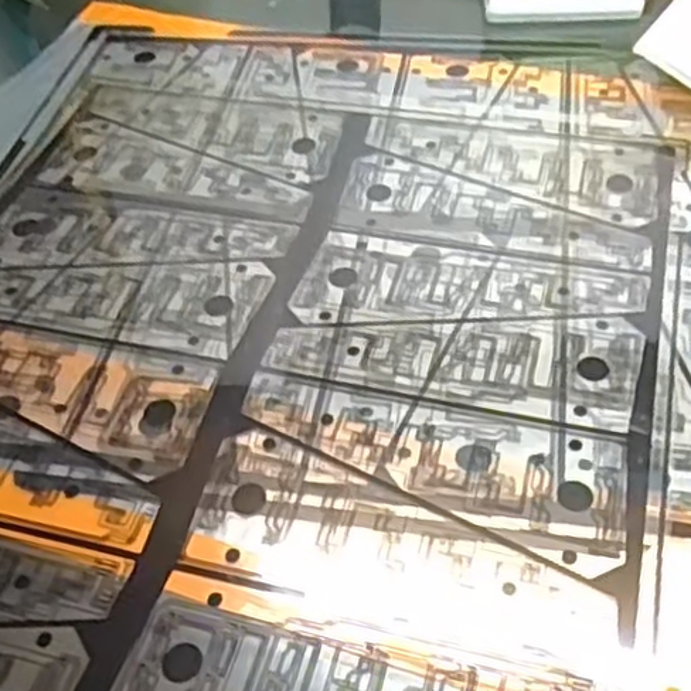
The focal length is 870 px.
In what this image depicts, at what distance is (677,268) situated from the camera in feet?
1.324

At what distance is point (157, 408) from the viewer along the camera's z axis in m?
0.356

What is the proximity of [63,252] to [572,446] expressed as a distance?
0.262m

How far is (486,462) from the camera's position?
0.331 m

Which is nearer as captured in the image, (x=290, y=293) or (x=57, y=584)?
(x=57, y=584)

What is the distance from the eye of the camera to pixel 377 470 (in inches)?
12.96

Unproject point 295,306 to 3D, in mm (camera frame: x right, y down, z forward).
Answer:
(-23, -17, 397)

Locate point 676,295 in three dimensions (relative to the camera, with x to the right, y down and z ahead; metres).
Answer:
(0.148, -0.021, 0.391)

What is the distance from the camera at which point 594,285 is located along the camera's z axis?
1.306ft

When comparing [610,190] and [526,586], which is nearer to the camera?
[526,586]

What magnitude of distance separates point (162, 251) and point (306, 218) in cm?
7.3

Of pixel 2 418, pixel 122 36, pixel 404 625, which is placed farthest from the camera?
pixel 122 36

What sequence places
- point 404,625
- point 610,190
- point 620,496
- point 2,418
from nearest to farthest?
point 404,625 → point 620,496 → point 2,418 → point 610,190

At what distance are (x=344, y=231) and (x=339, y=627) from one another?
8.37 inches

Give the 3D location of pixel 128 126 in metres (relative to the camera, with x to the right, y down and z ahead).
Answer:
(-0.125, -0.124, 0.510)

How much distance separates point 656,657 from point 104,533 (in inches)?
7.74

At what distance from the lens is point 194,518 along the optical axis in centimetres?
31.6

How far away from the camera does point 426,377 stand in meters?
0.364

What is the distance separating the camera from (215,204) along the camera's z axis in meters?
0.456

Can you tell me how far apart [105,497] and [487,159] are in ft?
0.884

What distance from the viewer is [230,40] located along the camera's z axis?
0.580 meters

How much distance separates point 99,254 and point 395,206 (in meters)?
0.149

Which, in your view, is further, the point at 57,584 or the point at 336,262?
the point at 336,262
